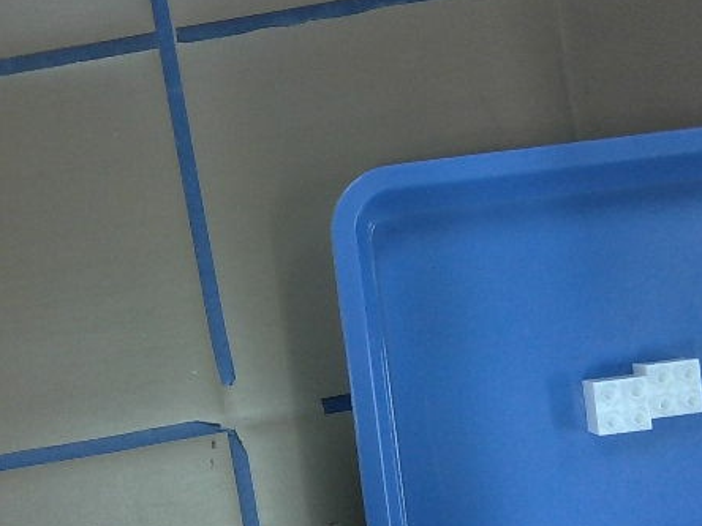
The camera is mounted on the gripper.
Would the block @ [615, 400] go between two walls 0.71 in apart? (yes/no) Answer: No
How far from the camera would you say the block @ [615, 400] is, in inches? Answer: Approximately 17.0 in
